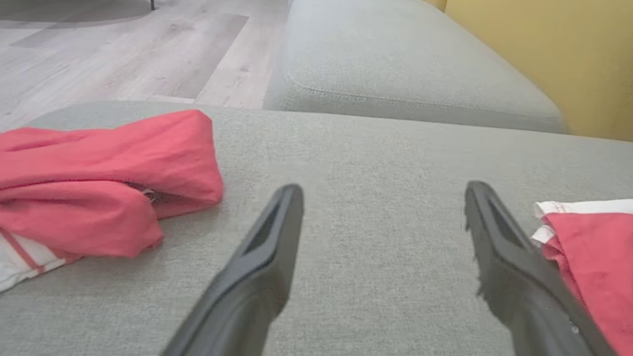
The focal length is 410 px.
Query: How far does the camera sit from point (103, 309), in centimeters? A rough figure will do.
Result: ~26 centimeters
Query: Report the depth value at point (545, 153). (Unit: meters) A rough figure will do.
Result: ~0.45 meters
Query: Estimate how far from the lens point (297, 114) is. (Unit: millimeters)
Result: ~486 millimeters
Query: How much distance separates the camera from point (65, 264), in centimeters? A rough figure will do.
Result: ~28 centimeters
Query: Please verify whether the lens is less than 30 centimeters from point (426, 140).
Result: No
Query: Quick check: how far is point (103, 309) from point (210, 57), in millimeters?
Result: ~1522 millimeters
